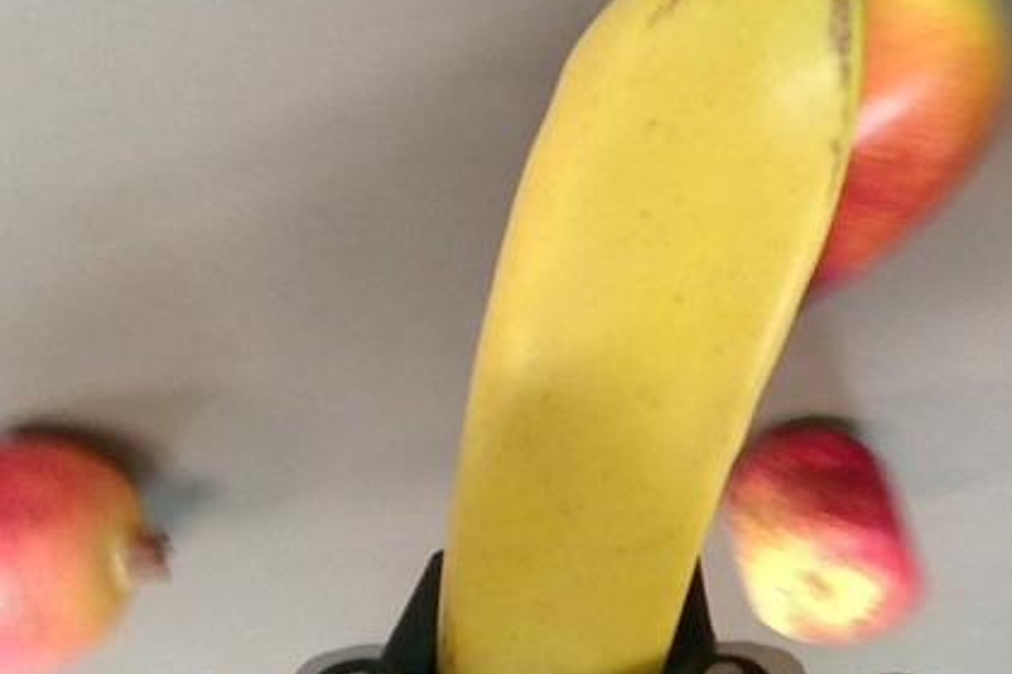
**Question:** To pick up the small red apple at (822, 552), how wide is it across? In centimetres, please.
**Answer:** about 5.9 centimetres

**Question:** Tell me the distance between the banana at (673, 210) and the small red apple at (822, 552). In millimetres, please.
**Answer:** about 255 millimetres

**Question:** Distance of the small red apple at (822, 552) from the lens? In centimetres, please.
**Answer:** about 32.2 centimetres

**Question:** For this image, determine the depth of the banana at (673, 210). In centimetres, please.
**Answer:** about 10.1 centimetres

